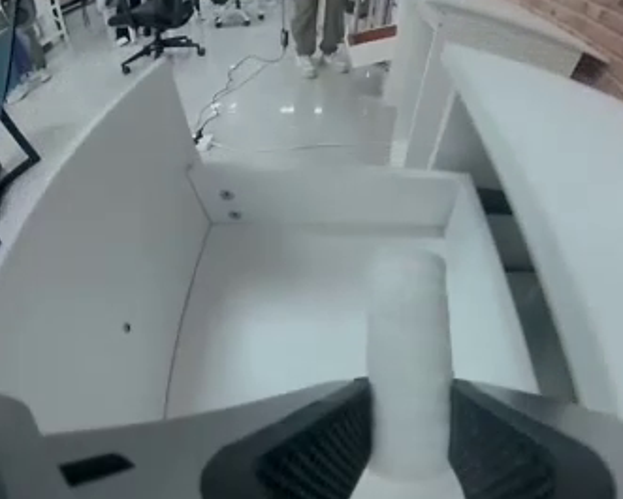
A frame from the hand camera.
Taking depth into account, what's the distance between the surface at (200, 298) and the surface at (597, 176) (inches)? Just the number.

14.1

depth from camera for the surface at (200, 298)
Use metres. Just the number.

0.317

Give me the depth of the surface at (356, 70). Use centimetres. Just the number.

185.2

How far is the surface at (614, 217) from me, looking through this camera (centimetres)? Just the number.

8.2

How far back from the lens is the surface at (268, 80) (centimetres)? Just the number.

176.8

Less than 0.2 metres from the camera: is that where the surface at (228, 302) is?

no

